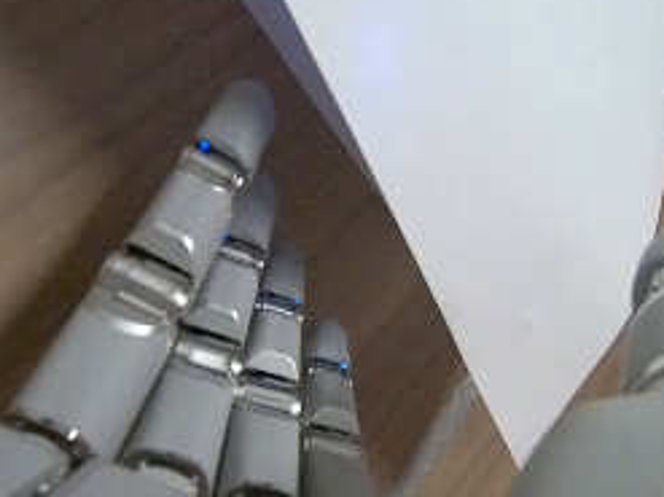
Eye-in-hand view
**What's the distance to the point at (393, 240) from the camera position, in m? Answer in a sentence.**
The z-distance from the camera to the point at (393, 240) is 0.266 meters.

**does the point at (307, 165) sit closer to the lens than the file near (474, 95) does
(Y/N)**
N

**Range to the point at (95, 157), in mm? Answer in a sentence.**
In this image, the depth of the point at (95, 157) is roughly 172 millimeters.

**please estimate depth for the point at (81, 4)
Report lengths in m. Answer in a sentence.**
The camera is separated from the point at (81, 4) by 0.172 meters.

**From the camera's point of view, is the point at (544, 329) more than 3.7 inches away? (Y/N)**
Y

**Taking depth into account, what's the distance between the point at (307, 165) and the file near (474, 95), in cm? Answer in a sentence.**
A straight line from the point at (307, 165) to the file near (474, 95) would be 7.7 centimeters long.

